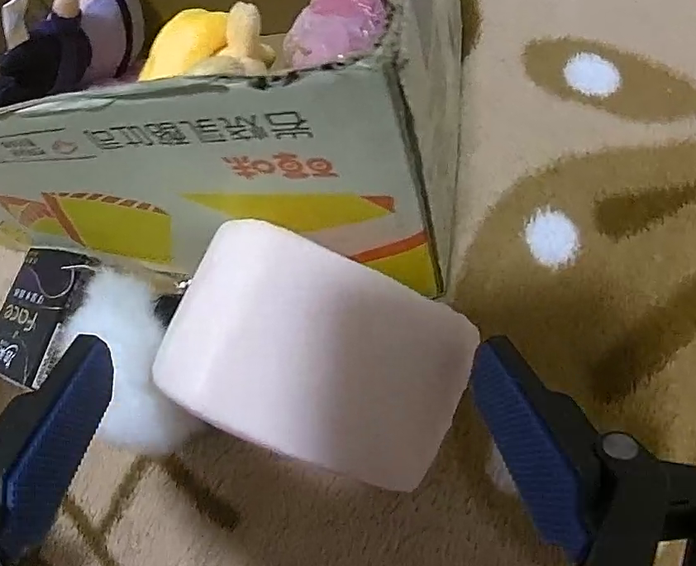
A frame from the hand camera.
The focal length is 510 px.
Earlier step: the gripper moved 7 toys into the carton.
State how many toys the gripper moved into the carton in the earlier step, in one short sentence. The gripper moved 7 toys into the carton.
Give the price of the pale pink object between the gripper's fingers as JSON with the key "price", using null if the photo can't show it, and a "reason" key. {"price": null, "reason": "The price can't be told from the photo."}
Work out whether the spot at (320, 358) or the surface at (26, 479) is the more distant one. The spot at (320, 358)
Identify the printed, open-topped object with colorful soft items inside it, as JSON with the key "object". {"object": "cardboard box"}
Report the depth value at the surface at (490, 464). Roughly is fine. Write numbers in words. Fifteen centimetres
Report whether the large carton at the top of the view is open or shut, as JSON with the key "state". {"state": "open"}
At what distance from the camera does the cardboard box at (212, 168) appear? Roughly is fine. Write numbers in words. Eleven centimetres
